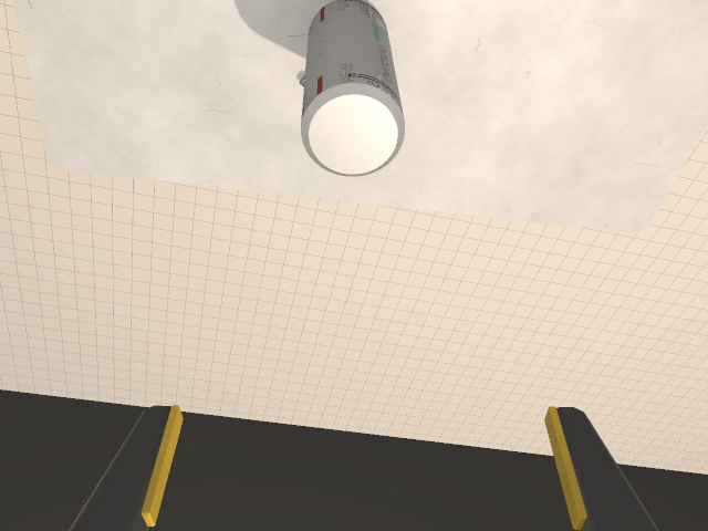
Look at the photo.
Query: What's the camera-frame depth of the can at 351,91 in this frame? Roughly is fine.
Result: 0.29 meters.
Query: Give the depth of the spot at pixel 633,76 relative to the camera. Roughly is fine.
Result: 0.43 meters.
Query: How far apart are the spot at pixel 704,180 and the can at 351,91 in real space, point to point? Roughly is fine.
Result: 0.35 meters.
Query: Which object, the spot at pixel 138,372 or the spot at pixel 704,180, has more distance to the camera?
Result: The spot at pixel 138,372.
